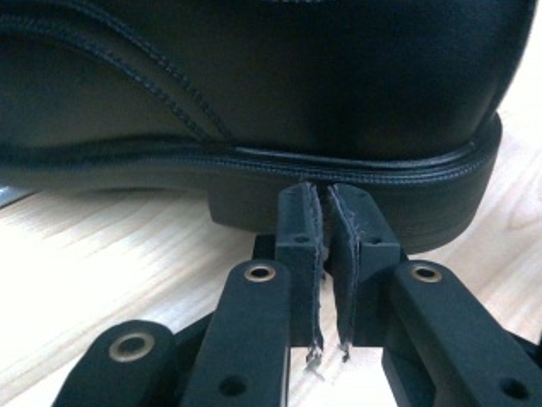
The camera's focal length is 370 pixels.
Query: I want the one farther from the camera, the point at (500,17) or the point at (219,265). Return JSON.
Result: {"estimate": "point at (219,265)"}
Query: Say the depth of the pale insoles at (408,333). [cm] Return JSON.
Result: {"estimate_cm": null}
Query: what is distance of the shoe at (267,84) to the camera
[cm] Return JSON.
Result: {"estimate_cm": 11.7}
